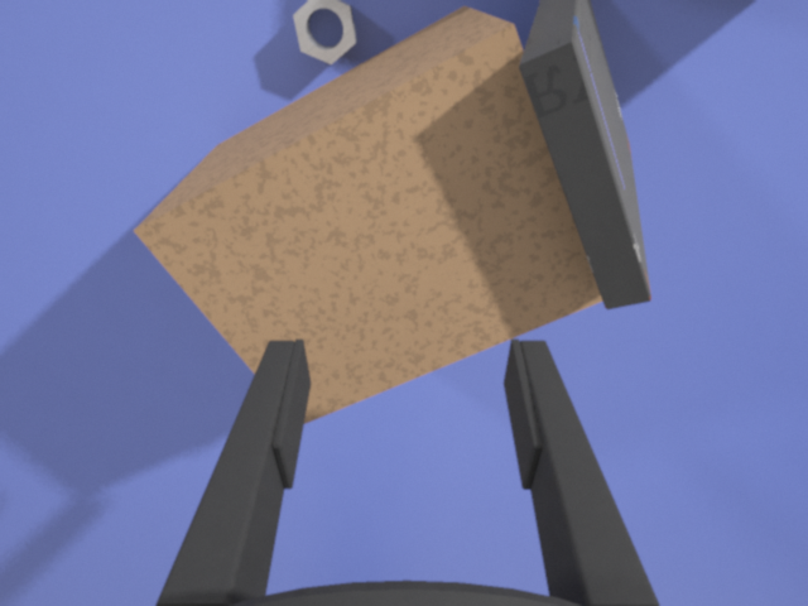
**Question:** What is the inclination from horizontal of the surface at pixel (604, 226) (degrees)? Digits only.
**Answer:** 19

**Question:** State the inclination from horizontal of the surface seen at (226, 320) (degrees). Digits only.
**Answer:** 0

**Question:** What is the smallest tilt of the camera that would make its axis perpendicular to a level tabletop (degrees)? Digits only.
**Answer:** 32

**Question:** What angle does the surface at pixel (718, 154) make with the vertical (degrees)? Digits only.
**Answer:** 90

